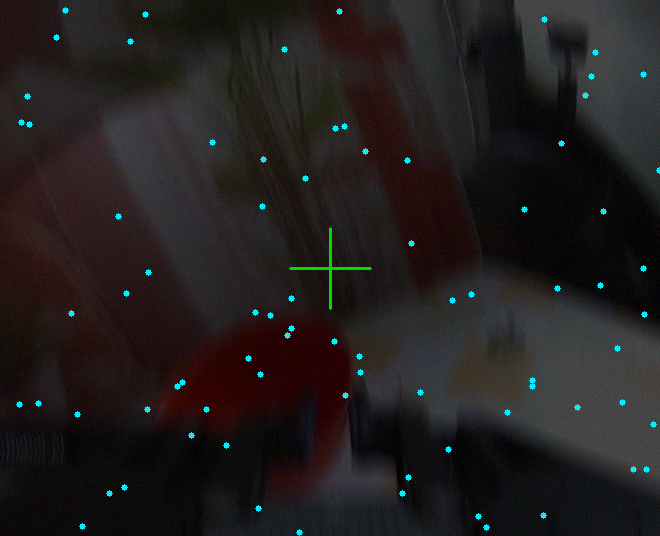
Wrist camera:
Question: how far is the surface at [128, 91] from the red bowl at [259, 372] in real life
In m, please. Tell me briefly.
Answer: Roughly 0.380 m.

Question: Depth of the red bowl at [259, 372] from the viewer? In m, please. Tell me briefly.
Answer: I'd estimate 0.196 m.

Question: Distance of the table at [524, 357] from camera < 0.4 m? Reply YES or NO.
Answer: YES

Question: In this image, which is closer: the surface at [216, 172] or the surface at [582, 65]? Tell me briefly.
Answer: The surface at [216, 172] is in front.

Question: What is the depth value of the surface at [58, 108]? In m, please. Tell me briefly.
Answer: That's 0.336 m.

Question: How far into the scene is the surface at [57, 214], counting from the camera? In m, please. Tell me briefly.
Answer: 0.379 m or so.

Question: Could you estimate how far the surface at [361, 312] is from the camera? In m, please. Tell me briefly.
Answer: 0.522 m, roughly.

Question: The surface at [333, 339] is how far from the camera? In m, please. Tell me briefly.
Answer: Looks like 0.164 m.

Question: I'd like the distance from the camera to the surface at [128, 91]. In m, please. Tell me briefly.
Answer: 0.365 m, roughly.

